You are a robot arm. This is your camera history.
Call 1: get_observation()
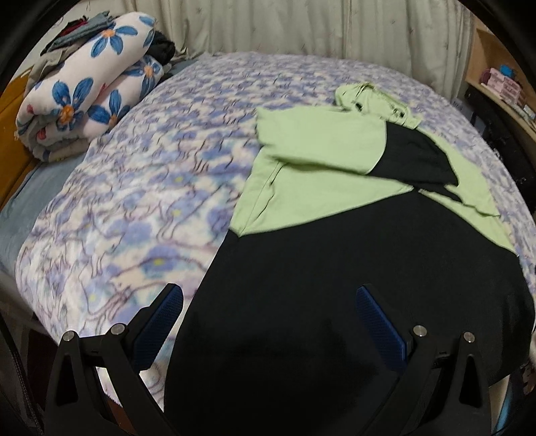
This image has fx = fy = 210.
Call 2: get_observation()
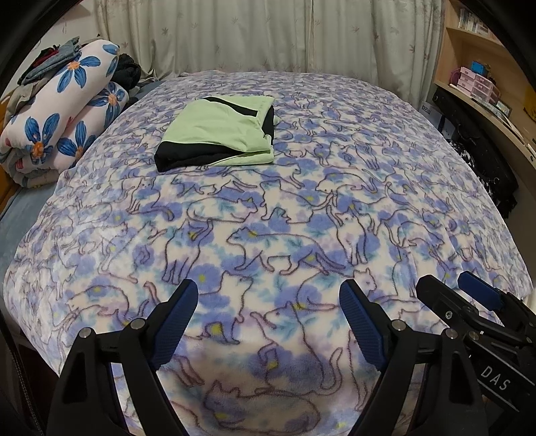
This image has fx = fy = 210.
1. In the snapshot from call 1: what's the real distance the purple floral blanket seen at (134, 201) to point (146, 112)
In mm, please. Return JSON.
{"answer_mm": 425}
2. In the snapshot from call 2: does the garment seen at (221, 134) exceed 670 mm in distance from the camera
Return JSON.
{"answer": false}
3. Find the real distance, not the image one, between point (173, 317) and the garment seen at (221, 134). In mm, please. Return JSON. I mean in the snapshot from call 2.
{"answer_mm": 430}
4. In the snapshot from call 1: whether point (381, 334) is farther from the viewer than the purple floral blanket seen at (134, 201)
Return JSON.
{"answer": false}
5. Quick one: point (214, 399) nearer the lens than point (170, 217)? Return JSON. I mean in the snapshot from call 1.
{"answer": true}
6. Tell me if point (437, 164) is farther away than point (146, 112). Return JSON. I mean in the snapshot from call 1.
{"answer": false}
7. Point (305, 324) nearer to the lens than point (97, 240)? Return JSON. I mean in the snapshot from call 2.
{"answer": true}
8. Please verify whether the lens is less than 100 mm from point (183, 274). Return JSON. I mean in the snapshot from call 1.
{"answer": false}
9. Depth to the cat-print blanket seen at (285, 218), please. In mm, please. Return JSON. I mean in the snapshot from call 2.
{"answer_mm": 320}
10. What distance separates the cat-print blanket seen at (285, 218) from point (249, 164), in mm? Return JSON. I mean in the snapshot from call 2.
{"answer_mm": 157}
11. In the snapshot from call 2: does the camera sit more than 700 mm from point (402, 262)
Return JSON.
{"answer": false}
